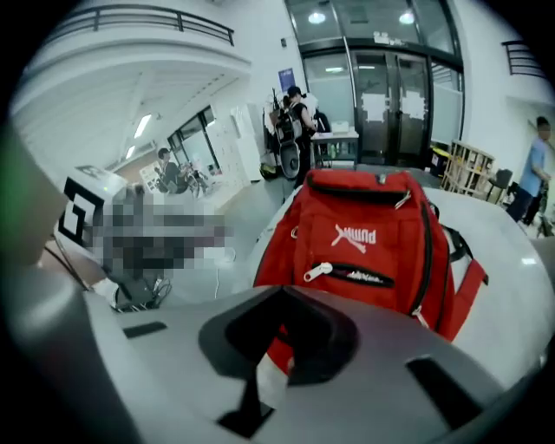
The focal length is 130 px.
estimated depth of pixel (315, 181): 10.0 inches.
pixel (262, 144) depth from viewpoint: 99.5 inches.
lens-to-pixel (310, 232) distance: 8.9 inches.
